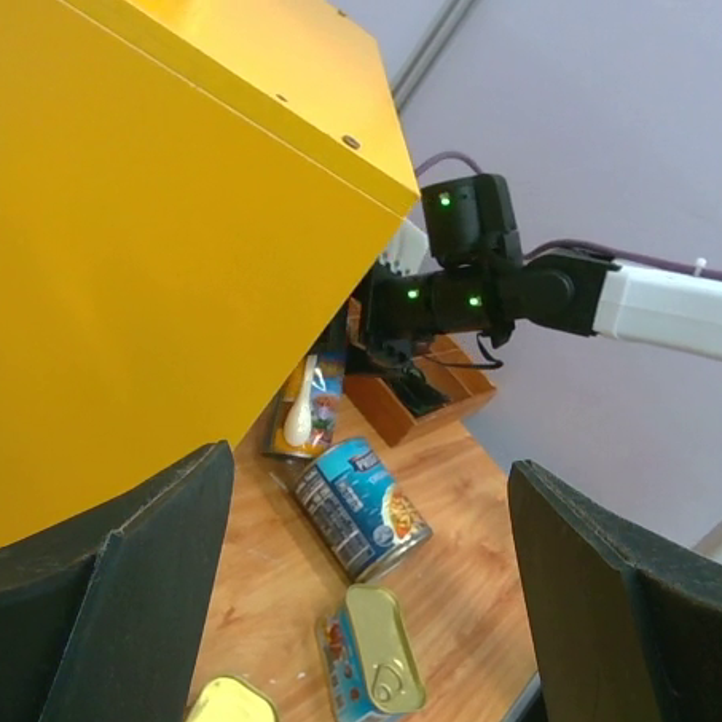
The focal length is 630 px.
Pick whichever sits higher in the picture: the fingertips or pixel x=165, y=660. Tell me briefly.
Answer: The fingertips are higher in the picture.
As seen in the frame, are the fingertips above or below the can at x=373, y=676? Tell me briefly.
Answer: The fingertips appear above the can at x=373, y=676 in the frame.
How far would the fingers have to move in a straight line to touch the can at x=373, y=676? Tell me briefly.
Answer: From the end effector fingertips to the can at x=373, y=676 it is 36.0 centimetres.
